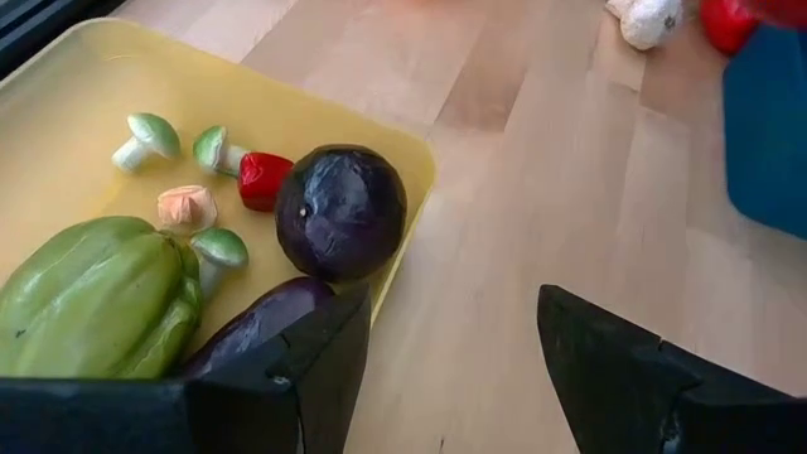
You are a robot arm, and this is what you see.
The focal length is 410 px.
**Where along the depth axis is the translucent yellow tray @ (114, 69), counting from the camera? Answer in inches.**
10.2 inches

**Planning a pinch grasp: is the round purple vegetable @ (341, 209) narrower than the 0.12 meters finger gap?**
yes

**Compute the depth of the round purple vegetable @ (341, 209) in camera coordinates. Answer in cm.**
17.8 centimeters

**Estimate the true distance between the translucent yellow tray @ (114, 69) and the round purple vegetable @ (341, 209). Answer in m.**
0.201 meters

